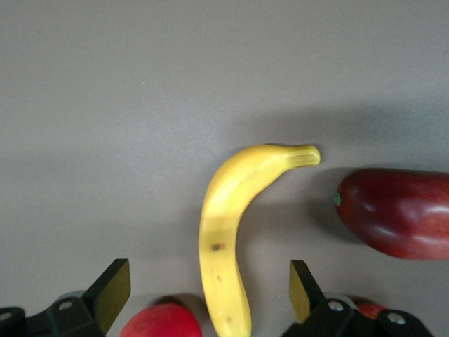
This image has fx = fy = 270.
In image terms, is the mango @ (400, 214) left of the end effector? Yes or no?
no
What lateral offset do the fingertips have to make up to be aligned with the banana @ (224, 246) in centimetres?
0.9cm right
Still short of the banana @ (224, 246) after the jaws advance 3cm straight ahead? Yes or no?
yes
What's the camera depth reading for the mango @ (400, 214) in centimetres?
17.6cm
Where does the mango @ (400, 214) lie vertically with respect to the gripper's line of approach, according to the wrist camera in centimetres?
3.3cm up
